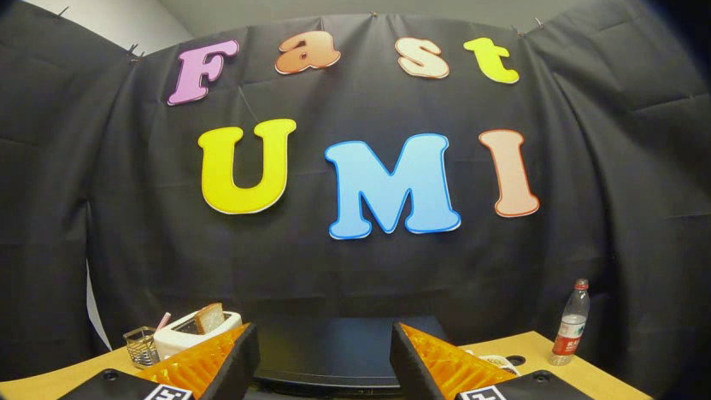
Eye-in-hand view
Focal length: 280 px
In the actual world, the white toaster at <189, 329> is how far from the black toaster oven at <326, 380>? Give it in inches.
13.9
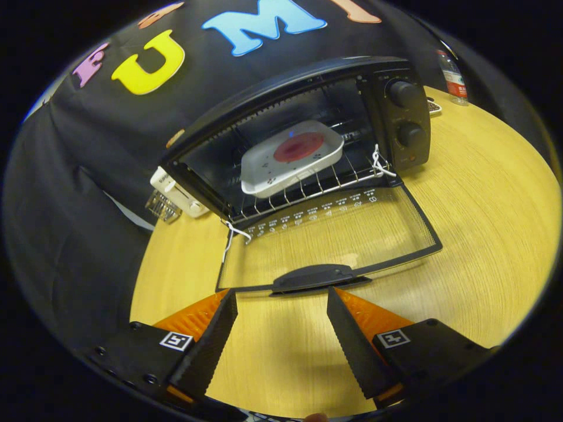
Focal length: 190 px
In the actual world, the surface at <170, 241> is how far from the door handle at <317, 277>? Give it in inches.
14.0
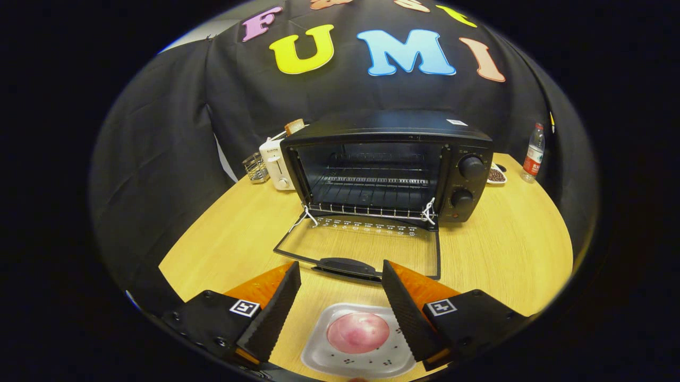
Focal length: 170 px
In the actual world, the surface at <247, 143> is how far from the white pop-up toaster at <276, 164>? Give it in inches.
23.2
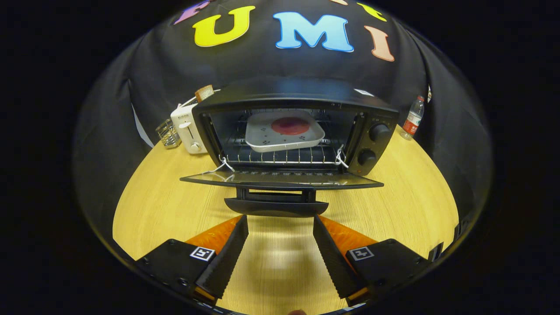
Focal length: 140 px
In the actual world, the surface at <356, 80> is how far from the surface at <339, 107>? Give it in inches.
23.6
